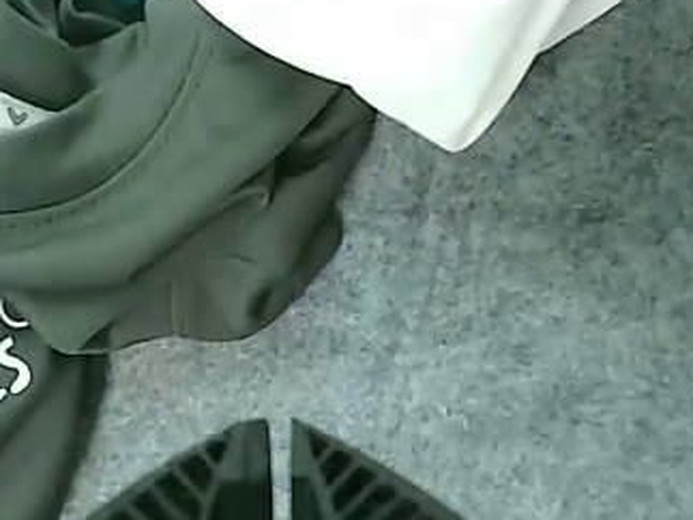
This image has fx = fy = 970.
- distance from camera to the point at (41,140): 8 in
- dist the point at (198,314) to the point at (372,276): 2 in
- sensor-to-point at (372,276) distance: 10 in
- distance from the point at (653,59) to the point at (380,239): 3 in
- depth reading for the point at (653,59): 9 in
